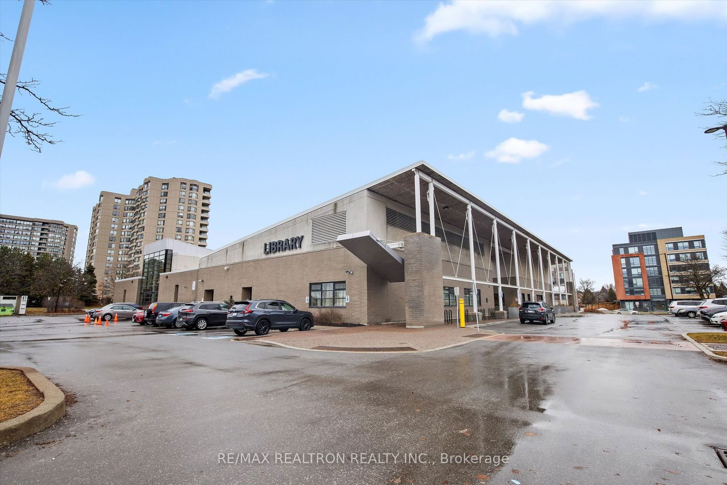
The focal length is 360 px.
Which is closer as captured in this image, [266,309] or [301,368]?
[301,368]

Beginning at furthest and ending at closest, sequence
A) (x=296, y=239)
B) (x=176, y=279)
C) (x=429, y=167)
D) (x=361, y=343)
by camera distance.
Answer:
(x=176, y=279), (x=296, y=239), (x=429, y=167), (x=361, y=343)

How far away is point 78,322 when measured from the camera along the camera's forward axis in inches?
1145

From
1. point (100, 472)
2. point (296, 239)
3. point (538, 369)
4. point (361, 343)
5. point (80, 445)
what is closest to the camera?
point (100, 472)

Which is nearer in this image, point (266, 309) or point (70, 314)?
point (266, 309)

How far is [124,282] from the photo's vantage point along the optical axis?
5612 cm

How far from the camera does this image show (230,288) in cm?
3425

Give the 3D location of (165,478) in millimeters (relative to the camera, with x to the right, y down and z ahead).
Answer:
(-1698, 2027, 3070)

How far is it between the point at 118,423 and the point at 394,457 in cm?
358

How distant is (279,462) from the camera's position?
11.1 ft

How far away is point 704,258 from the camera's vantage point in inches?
3076

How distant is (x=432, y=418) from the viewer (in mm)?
4641

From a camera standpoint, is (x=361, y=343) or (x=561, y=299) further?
(x=561, y=299)

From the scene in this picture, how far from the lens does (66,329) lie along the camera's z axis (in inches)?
826

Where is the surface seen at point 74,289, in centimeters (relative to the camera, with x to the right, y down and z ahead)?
(-3872, 633, 4791)

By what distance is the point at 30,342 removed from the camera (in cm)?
1405

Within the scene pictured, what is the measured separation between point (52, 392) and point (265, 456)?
4.09 meters

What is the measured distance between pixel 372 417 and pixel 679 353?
34.8 feet

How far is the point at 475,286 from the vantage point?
24234 millimetres

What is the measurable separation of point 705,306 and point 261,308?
111ft

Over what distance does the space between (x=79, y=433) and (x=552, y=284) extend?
5946cm

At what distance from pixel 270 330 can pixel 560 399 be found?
15928 millimetres

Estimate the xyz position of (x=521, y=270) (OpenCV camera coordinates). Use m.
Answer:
(24.63, 4.38, 55.66)
